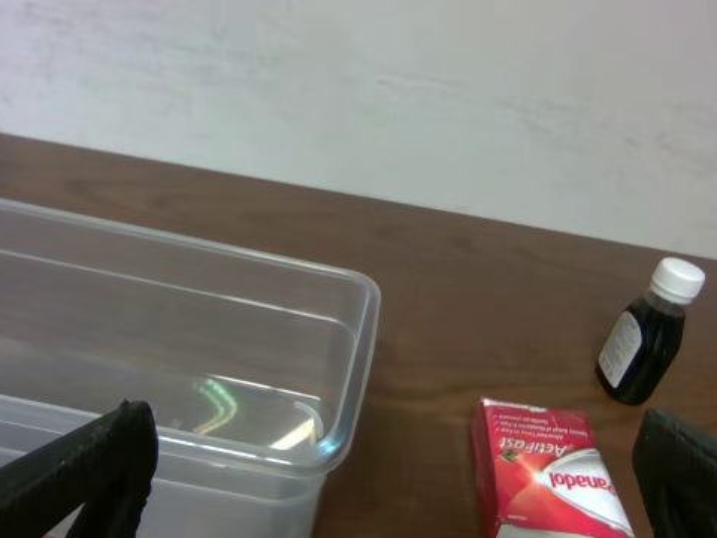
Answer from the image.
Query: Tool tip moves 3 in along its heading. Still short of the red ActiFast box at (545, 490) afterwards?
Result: Yes.
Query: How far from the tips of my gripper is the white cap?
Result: 11.9 in away.
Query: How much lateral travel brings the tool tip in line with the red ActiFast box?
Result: About 3.0 in to the right, I think.
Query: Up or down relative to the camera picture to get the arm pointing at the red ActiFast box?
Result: Should be down.
